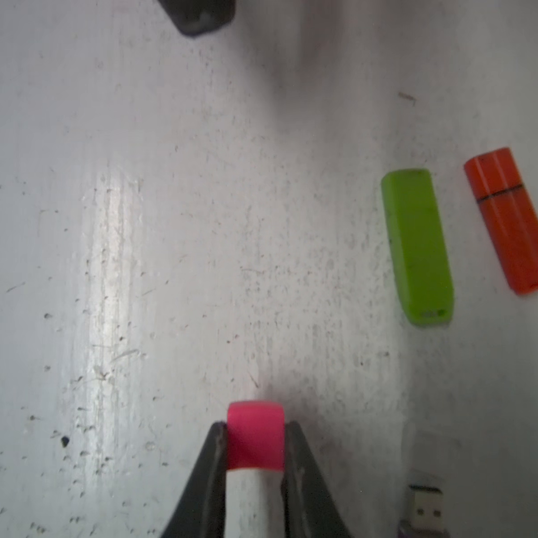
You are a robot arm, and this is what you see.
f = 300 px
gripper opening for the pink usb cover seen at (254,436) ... 0.017 m
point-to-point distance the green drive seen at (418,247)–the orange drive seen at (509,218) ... 0.040 m
